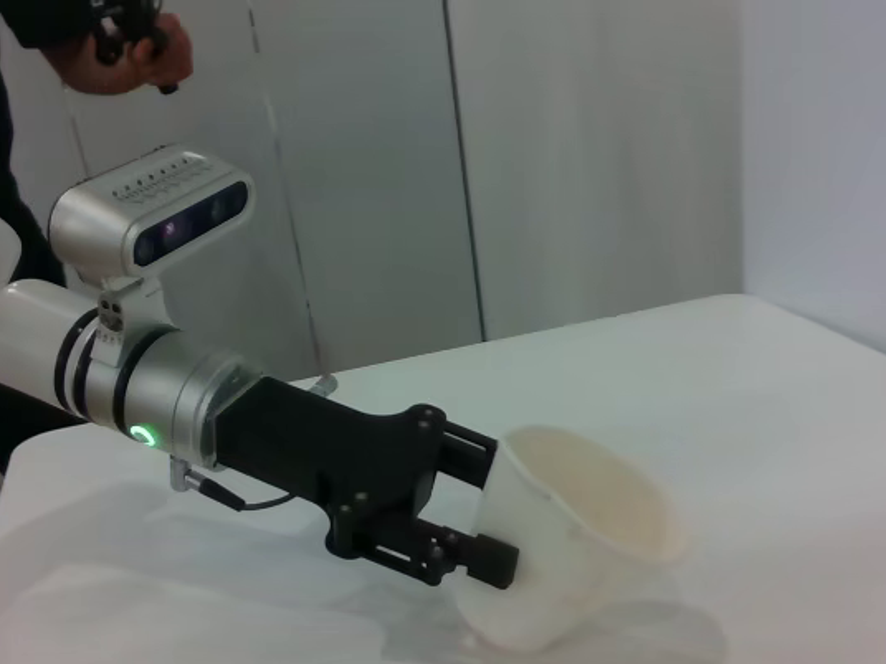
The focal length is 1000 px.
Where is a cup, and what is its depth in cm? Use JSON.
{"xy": [585, 527], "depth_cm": 37.9}
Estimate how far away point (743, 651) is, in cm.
42.5
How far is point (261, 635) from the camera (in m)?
0.475
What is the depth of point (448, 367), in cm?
76.3
